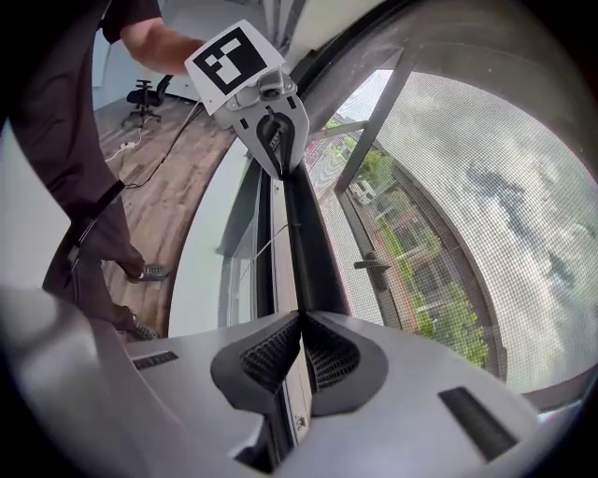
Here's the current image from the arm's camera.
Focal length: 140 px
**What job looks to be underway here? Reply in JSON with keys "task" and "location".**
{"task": "working on a window or its frame with hand-held grippers", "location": "indoors, at a window"}

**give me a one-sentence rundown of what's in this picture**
A fisheye view from a gripper shows a person in dark clothes holding another gripper with a square black-and-white marker beside a window, with a wood-look floor on one side and greenery and a cloudy sky outside.

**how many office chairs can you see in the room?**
There is one office chair.

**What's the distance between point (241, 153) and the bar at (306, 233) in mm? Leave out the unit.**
2406

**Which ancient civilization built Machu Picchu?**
The Inca

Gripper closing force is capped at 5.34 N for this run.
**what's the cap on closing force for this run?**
The closing force is capped at 5.34 N.

